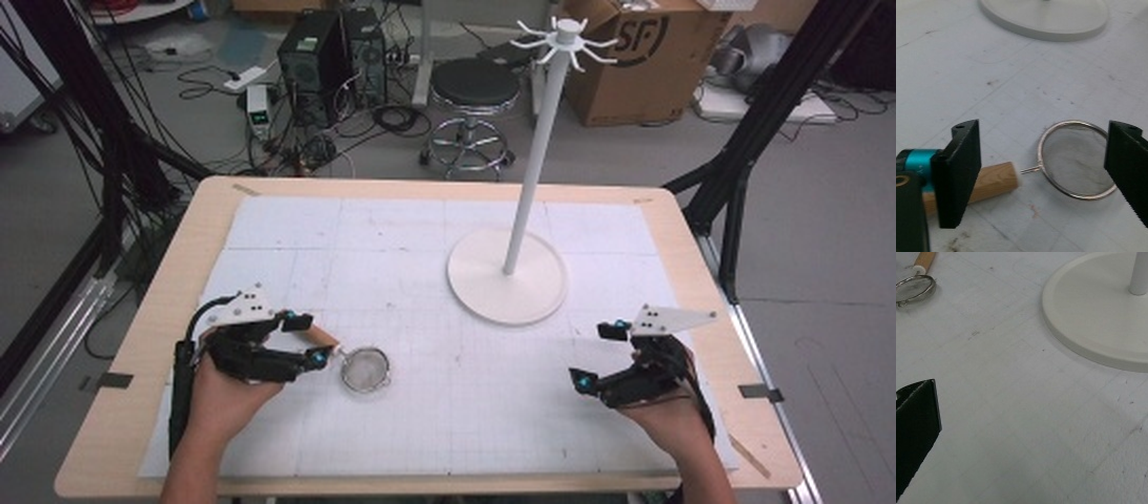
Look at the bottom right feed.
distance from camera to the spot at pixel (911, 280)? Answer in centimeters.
36.0 centimeters
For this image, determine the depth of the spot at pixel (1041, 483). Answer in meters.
0.153 meters
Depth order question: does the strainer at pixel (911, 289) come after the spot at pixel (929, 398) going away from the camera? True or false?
true
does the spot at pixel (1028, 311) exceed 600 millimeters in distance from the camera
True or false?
false
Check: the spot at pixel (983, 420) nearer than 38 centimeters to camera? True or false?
true
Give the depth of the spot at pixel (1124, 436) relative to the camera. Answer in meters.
0.164 meters
